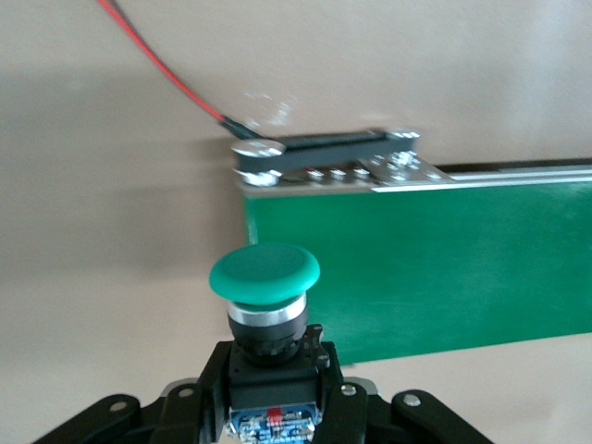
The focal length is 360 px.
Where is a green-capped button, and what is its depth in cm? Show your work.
Position in the image: (262, 273)
Opposite edges: (210, 274), (319, 274)
Size in the image = 319 - 210 = 109 px
True size ~ 3.7 cm
Distance = focal length * true size / size in the image = 360 * 3.7 / 109 = 12.2 cm
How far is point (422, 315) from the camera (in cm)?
27.5
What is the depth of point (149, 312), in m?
0.318
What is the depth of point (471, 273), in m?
0.265
